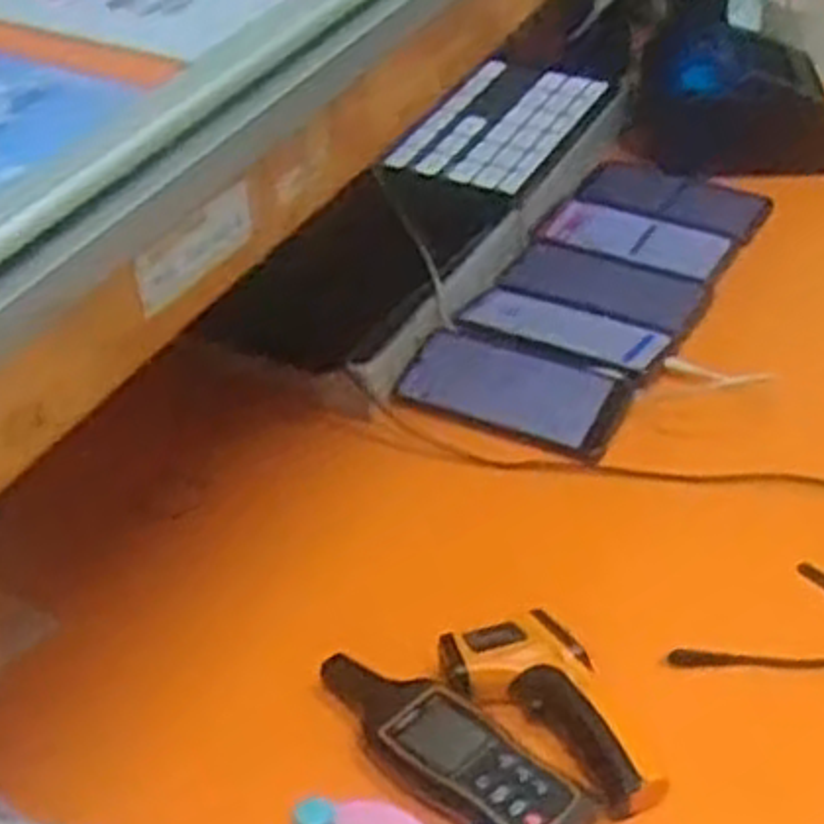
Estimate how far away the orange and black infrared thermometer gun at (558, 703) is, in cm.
77.0
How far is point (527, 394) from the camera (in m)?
1.000
